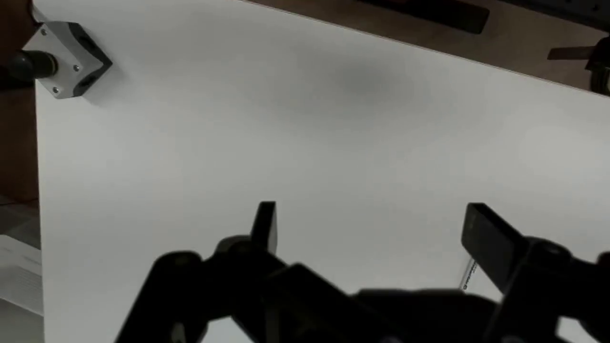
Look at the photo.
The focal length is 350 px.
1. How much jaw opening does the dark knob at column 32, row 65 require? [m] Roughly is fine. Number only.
0.04
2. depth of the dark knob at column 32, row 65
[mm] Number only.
449
